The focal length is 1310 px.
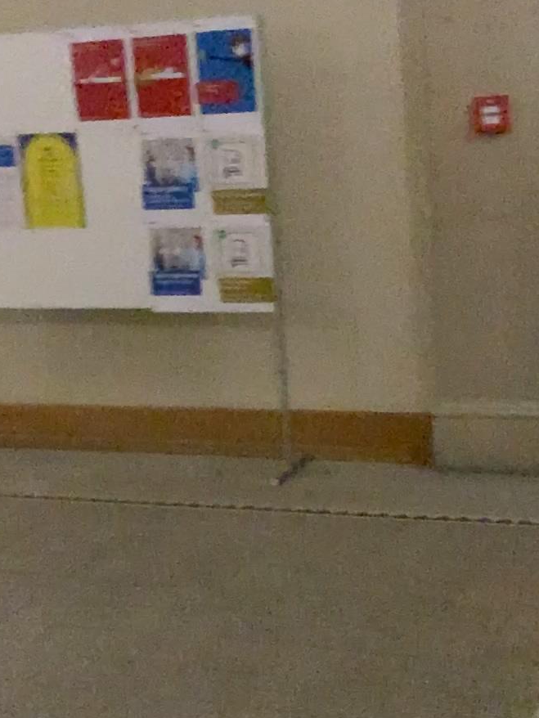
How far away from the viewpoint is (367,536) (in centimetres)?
478

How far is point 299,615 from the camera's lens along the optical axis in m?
4.07

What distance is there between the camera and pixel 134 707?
11.5ft

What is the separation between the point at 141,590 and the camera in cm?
438
